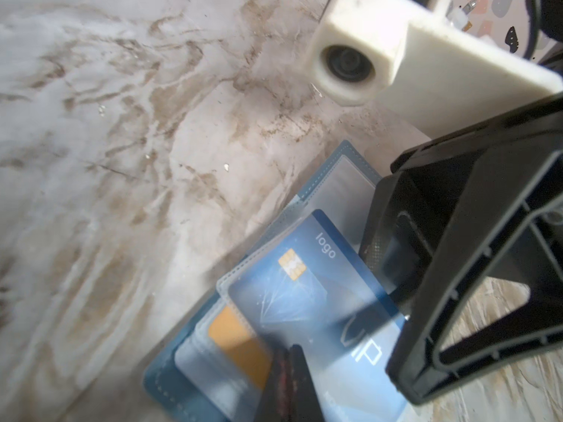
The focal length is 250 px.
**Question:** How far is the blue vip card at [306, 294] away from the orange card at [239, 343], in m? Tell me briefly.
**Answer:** About 0.030m.

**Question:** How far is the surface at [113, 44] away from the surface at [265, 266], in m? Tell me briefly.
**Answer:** About 0.129m.

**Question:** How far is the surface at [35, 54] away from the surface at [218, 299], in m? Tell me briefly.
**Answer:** About 0.125m.

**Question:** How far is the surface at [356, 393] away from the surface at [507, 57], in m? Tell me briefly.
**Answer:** About 0.125m.

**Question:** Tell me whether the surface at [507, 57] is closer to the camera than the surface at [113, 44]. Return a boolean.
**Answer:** True

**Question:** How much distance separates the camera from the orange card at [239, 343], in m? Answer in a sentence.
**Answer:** That's 0.089m.

